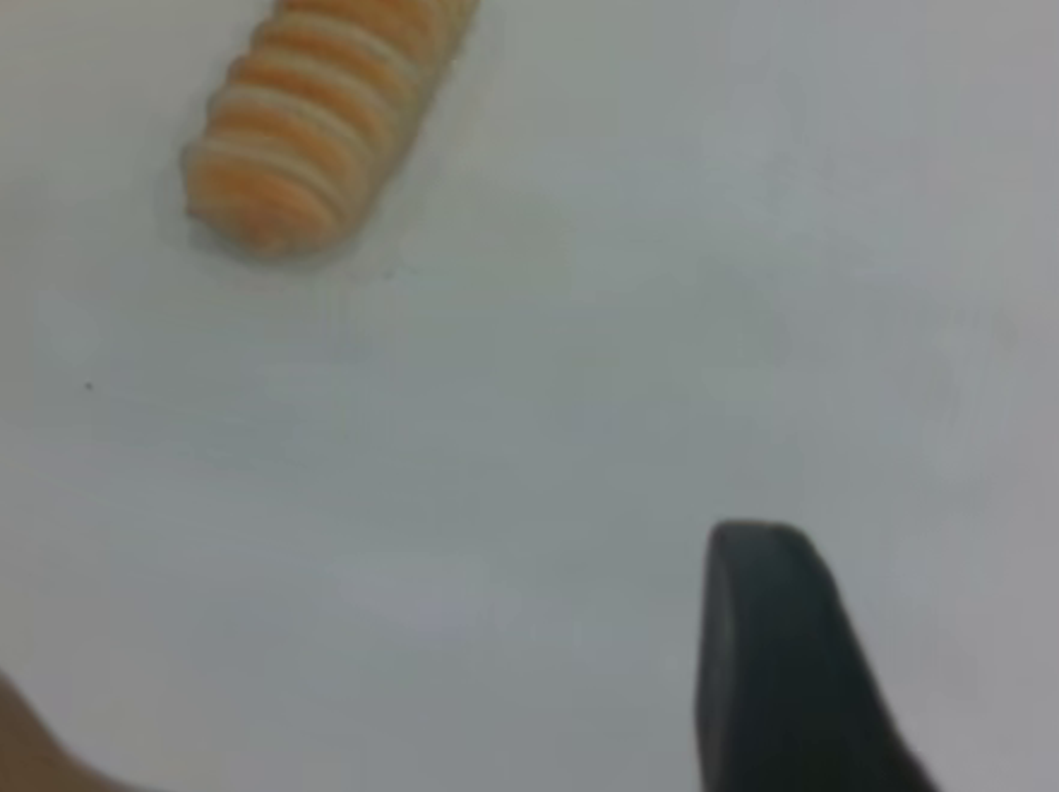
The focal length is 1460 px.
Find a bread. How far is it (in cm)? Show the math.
Position in the image: (313, 121)
Opposite edges: (255, 31), (415, 130)
Apparent size = sqrt((415 - 255)^2 + (130 - 31)^2) = 188 px
Real size ≈ 6.3 cm
Depth = focal length * real size / apparent size = 1460 * 6.3 / 188 = 48.9 cm
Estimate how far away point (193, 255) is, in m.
0.490
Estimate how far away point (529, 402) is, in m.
0.470
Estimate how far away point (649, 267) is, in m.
0.500
